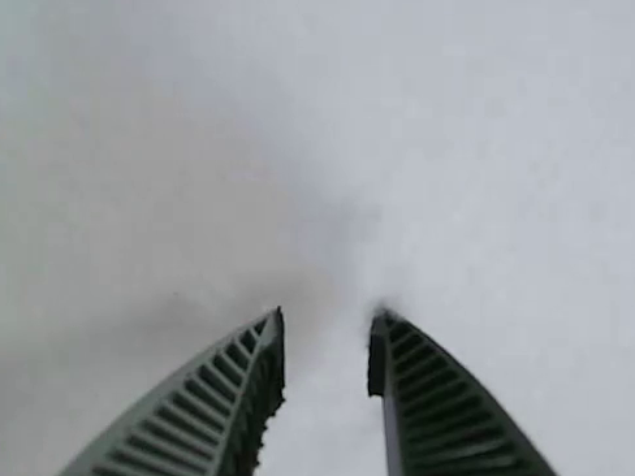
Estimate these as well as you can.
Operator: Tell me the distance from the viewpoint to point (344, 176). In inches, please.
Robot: 5.7 inches
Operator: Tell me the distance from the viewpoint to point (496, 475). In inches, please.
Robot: 3.3 inches
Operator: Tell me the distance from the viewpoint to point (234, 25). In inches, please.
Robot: 5.7 inches
